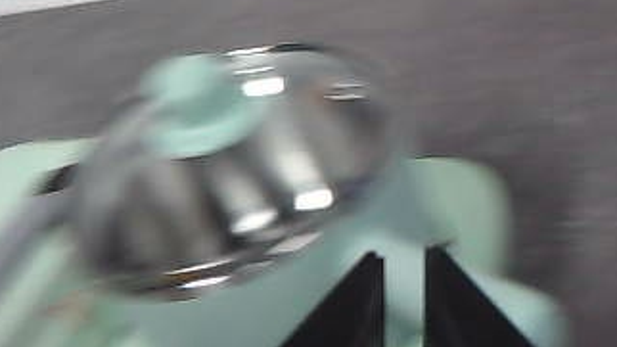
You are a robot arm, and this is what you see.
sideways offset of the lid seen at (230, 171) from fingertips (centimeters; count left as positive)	7.5
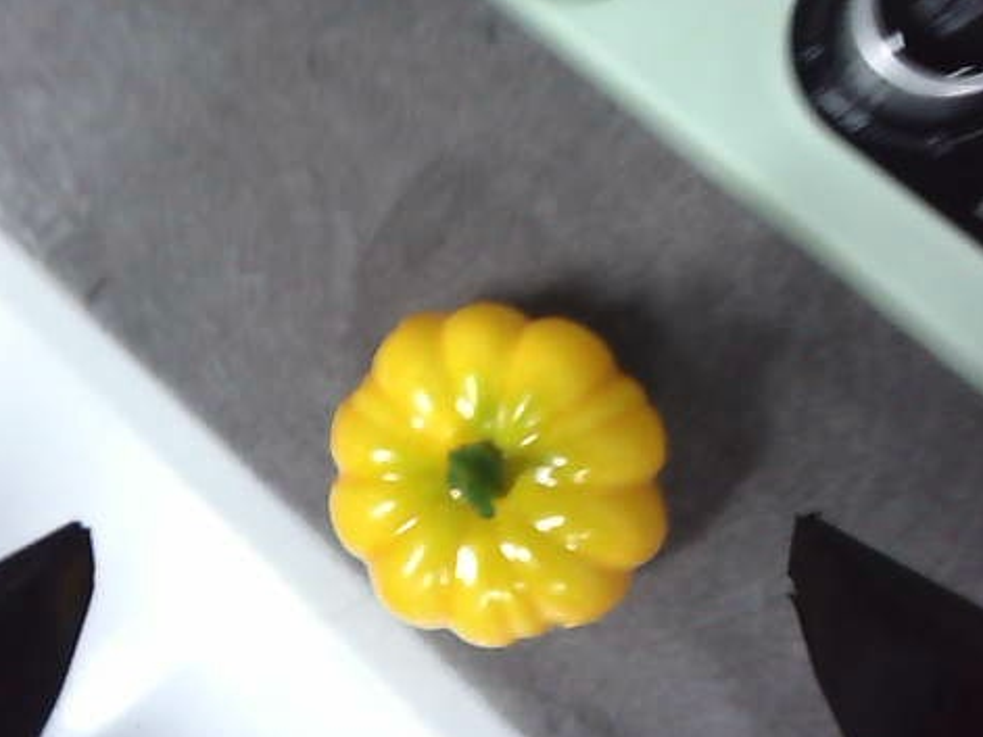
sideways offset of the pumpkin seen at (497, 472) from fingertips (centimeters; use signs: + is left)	-1.2
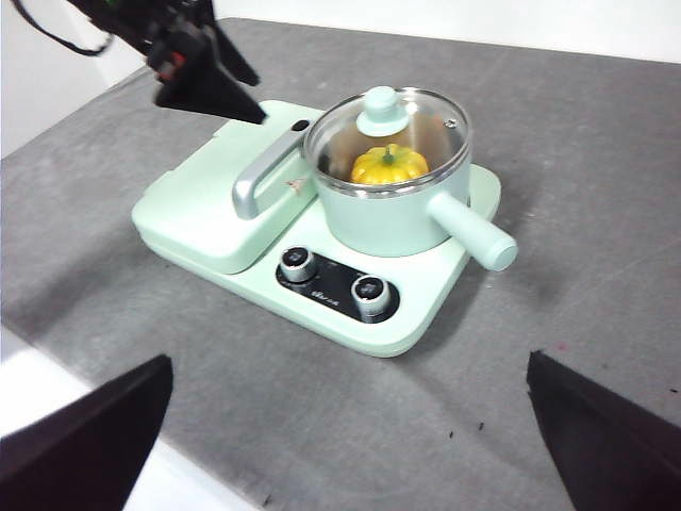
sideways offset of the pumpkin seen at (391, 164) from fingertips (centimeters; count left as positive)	-4.3
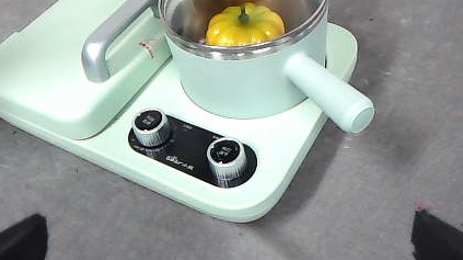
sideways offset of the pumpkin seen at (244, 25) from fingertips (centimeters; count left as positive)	-1.6
